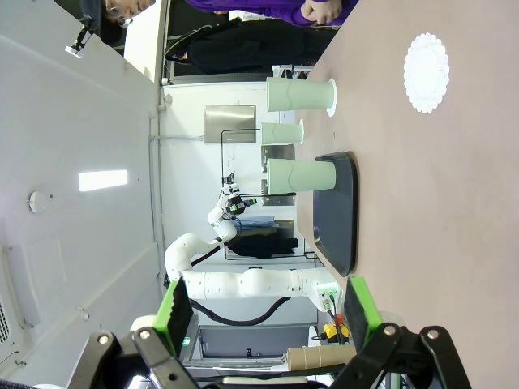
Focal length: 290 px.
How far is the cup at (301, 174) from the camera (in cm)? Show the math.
Actual span: about 6.9 cm
Opposite edges: (301, 160), (301, 190)
Span in pixels = 190 - 160 = 30 px
Depth = focal length * actual span / span in pixels = 290 * 6.9 / 30 = 66.7 cm
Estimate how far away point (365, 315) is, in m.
0.101
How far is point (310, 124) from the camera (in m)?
0.945
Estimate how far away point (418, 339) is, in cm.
8.5
